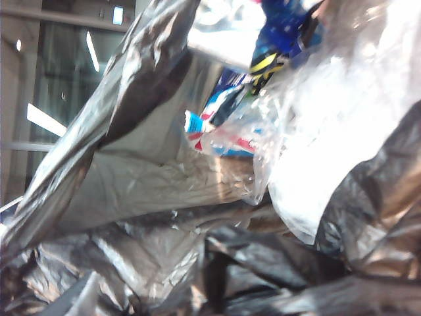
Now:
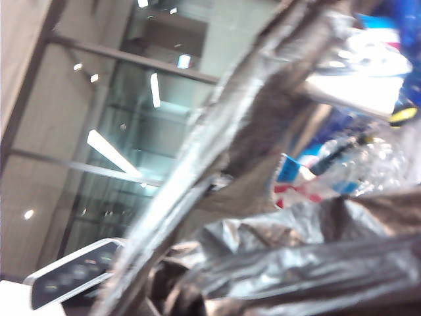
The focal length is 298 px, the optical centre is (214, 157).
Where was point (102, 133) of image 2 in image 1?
[40, 107]
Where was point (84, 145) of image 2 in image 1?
[23, 122]
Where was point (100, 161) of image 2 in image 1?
[45, 137]
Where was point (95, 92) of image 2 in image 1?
[23, 62]
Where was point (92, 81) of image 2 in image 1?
[18, 49]
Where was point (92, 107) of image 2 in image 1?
[24, 79]
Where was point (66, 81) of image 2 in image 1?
out of view
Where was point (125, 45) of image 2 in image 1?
[49, 2]
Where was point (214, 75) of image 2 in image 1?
hidden
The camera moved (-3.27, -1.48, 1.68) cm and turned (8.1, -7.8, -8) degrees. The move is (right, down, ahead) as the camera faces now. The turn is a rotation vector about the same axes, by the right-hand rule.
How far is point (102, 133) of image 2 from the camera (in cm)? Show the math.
Same point in image 1: (40, 107)
Lens distortion: small
Without the rotation = (40, 107) rotated by (-8.1, 7.8, 8) degrees = (98, 132)
Disparity in x = 98 - 102 = -4 px, too small to triangulate
Depth by eye ≈ 337.0 cm
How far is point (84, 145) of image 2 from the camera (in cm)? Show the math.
Same point in image 1: (23, 122)
Lens distortion: small
Without the rotation = (23, 122) rotated by (-8.1, 7.8, 8) degrees = (81, 144)
Disparity in x = 81 - 84 = -3 px, too small to triangulate
Depth by eye ≈ 336.6 cm
